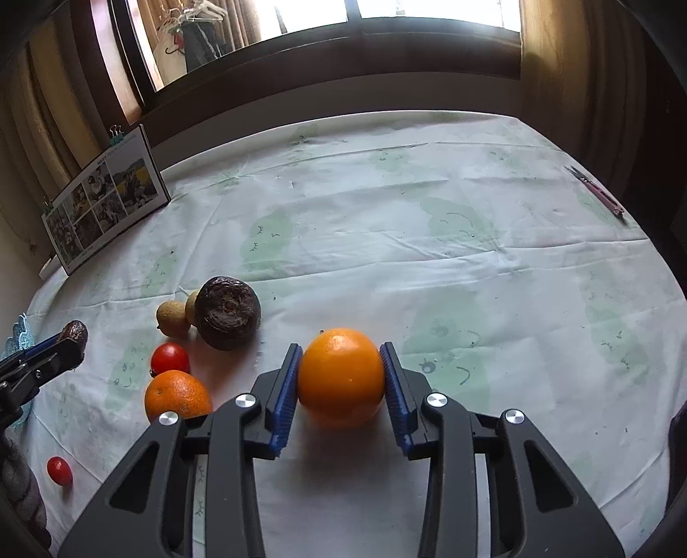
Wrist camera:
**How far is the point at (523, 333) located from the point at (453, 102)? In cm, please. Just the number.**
66.6

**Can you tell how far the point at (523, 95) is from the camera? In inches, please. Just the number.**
17.9

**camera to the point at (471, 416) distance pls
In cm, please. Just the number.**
7.1

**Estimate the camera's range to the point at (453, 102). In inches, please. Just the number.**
20.5

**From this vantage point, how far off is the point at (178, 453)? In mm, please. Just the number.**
53

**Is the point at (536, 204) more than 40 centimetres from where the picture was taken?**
No.

